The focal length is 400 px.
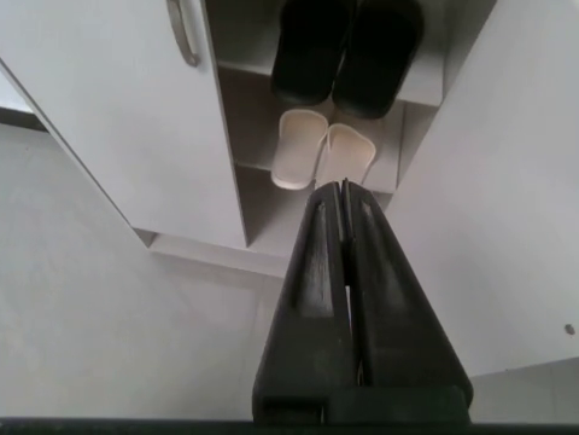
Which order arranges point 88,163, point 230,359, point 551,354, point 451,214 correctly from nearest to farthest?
point 551,354
point 451,214
point 88,163
point 230,359

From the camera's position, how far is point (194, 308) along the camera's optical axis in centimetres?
99.7

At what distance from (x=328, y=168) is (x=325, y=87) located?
0.736 feet

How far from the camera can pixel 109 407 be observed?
2.963ft

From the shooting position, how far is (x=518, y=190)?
0.323m

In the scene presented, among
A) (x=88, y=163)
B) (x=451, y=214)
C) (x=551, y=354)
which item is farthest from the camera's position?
(x=88, y=163)

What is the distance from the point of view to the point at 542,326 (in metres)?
0.326

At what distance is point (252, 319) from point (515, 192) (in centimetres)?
76.9

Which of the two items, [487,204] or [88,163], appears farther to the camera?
[88,163]

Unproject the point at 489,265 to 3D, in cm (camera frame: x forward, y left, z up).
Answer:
(38.7, -20.1, -4.8)

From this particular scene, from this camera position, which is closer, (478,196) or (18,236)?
(478,196)

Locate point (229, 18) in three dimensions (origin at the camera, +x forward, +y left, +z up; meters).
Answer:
(0.533, 0.079, 0.266)

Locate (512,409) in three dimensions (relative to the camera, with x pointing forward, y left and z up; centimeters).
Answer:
(89.4, -52.1, -44.8)

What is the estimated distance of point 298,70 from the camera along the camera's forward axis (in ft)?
1.612

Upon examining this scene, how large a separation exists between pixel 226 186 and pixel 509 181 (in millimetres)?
440

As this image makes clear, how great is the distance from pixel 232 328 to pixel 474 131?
0.770 m

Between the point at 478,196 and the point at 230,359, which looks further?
the point at 230,359

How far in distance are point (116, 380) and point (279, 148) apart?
66.2 centimetres

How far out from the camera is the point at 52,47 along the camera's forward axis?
1.489 feet

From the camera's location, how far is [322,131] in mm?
716

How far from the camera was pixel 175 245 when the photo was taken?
1028 mm

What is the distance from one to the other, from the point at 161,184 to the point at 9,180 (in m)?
0.704

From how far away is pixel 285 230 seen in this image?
914 mm
